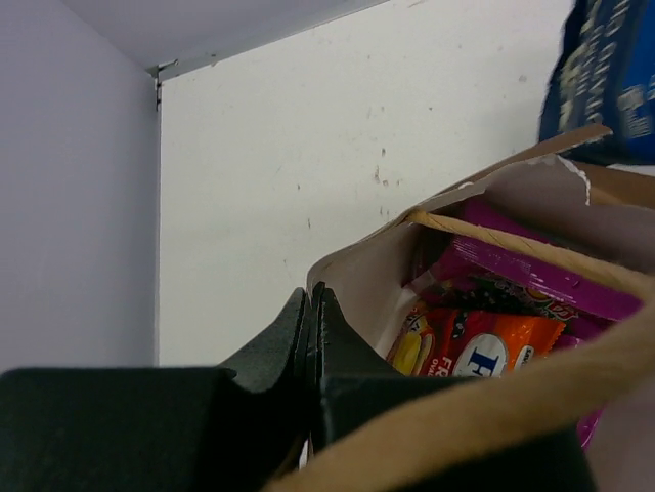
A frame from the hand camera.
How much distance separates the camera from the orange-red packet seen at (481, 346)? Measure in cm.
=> Around 27.7 centimeters.
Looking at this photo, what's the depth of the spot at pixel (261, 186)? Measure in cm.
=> Around 49.5 centimeters.
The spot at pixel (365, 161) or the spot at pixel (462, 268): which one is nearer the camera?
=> The spot at pixel (462, 268).
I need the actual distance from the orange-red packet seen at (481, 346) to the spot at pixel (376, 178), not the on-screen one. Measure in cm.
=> Around 23.3 centimeters.
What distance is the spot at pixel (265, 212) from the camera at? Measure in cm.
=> Around 48.5 centimeters.
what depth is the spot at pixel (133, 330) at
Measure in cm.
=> Around 50.8 centimeters.
